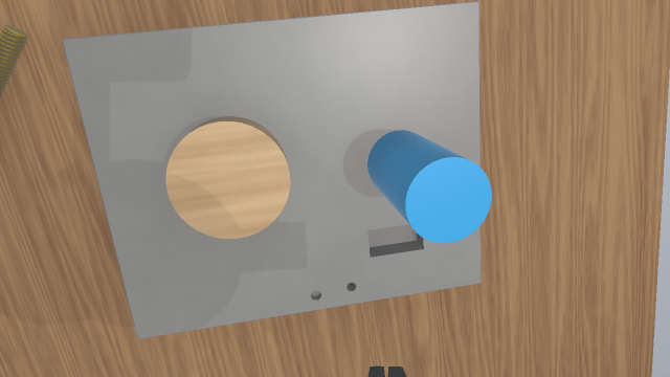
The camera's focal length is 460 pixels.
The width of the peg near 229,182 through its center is 5.5 cm.
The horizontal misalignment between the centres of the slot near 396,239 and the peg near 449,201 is 4.2 cm.
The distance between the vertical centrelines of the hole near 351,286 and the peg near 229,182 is 8.9 cm.
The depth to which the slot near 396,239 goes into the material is 1.3 cm.
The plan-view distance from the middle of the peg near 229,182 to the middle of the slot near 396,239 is 9.3 cm.
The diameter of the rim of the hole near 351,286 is 0.5 cm.
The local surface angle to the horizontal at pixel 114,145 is 0°.
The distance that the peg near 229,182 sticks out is 1.8 cm.
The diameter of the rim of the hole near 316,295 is 0.6 cm.
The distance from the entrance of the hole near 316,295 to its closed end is 0.5 cm.
